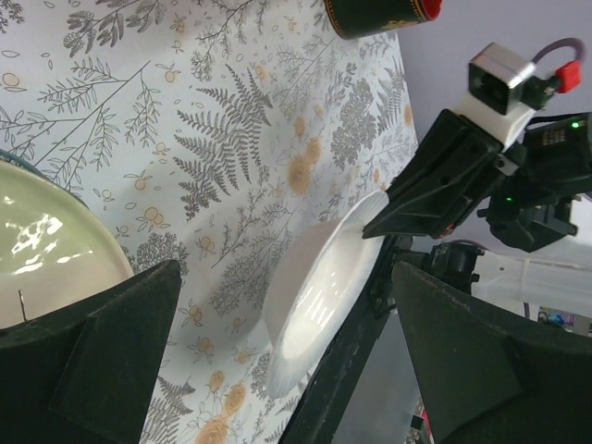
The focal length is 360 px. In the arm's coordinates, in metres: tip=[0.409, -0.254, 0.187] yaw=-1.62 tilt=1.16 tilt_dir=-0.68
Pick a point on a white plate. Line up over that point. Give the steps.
White plate: pixel (319, 289)
Spot straight below the gripper: (96, 243)
Error right in the image ~ 0.157 m
Error up in the image ~ -0.047 m
Image right, in the arm's axes = (cos(yaw), sin(yaw)) = (cos(-1.62), sin(-1.62)) = (-0.049, -0.999)
Image up, in the arm's axes = (-sin(yaw), cos(yaw)) = (0.999, -0.049)
Move = error right * image right + error up * image up = 0.157 * (-0.049, -0.999) + (-0.047) * (0.999, -0.049) = (-0.055, -0.155) m
New position = tip + move = (0.409, -0.254) + (-0.055, -0.155) = (0.354, -0.409) m
Length of the move = sqrt((-0.055)**2 + (-0.155)**2) = 0.164 m
Lined up before the move (within 0.02 m)? 0.164 >= 0.02, so no
